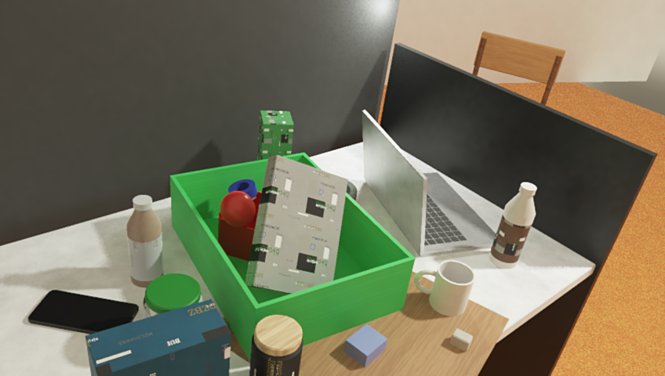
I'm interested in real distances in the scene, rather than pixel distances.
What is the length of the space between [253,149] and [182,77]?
28.7 centimetres

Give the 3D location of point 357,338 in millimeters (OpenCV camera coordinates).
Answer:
(42, 246, 919)

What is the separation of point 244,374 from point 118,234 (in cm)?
43.1

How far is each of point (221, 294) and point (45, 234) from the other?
1.331 feet

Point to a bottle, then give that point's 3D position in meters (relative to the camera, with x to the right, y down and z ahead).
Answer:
(514, 228), at (0.365, 0.081, 1.127)

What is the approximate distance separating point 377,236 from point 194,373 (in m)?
0.460

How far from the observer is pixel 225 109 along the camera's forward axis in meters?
1.282

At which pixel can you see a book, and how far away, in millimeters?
[296,227], 973 millimeters

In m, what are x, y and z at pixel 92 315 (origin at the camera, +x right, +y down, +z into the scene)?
(-0.394, 0.209, 0.919)

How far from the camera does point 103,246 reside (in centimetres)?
108.1

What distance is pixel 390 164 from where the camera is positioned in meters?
1.211

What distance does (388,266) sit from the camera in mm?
939

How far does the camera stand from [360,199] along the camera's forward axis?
4.398 feet

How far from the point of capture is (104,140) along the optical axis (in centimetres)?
112.4

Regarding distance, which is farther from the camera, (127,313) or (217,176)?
(217,176)

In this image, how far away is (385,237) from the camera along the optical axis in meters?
1.021

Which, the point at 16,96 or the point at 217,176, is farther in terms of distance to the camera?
the point at 217,176

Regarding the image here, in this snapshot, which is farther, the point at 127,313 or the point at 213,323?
the point at 127,313

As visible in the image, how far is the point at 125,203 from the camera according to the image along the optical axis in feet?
4.025

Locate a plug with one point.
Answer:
(461,339)
